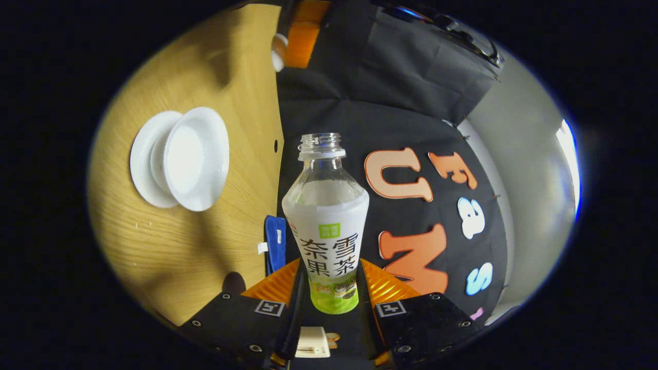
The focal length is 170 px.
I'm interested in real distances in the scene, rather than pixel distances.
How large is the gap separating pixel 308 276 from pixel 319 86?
0.835 metres

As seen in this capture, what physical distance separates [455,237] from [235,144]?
32.23 inches

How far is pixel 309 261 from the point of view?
102mm

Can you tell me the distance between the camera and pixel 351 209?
0.083m

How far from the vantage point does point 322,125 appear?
68.4 centimetres

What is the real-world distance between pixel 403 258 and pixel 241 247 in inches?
19.12

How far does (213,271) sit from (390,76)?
1.055m

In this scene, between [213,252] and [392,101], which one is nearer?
[213,252]

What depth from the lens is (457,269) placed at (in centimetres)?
44.8

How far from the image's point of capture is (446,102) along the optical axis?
0.799 metres

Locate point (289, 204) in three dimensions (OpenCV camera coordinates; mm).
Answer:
(-23, 10, 89)

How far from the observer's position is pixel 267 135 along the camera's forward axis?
1.521 ft

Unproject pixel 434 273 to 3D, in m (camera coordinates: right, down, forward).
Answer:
(0.384, 0.354, 0.442)

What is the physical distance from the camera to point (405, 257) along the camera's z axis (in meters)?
0.474

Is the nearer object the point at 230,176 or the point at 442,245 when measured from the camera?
the point at 230,176

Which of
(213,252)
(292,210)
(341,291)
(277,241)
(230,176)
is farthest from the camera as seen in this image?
(277,241)

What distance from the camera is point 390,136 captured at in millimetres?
726
